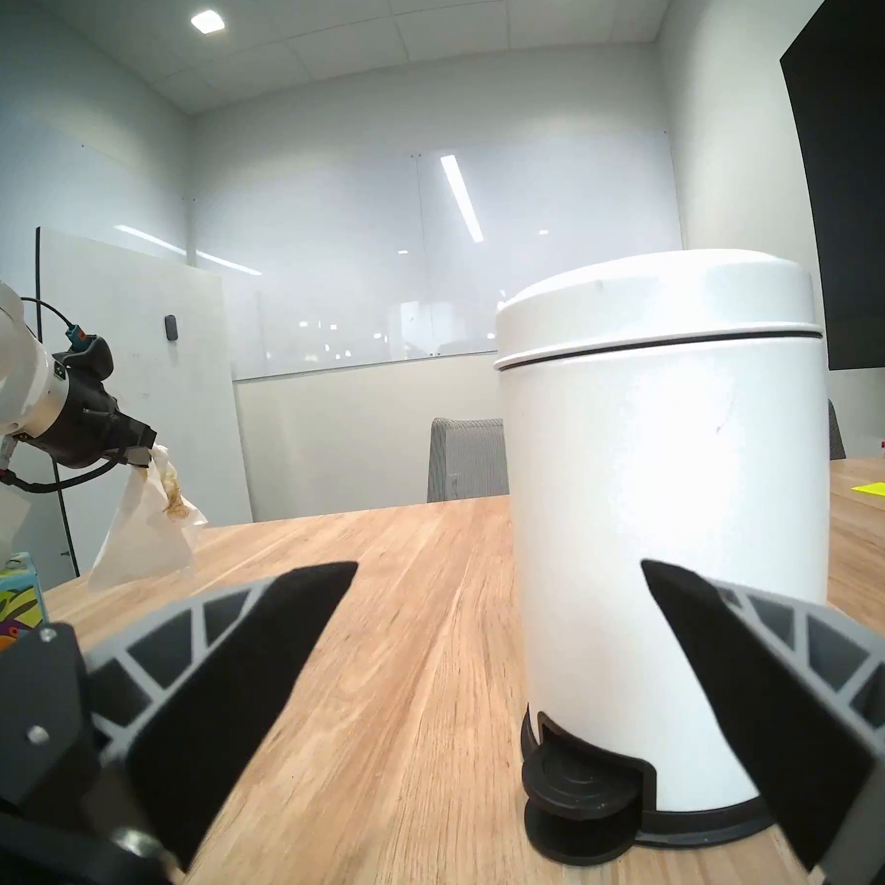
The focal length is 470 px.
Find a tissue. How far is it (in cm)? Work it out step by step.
Position in the image: (148, 532)
Endpoints: (116, 513), (194, 546)
Size in pixels = √((194 - 116)² + (546 - 513)²) = 85 px
Real size ≈ 8.9 cm
Distance = focal length · real size / size in pixels = 470 · 8.9 / 85 = 49.2 cm
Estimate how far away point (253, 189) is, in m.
2.78
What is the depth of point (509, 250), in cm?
271.6
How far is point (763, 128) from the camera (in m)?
1.60
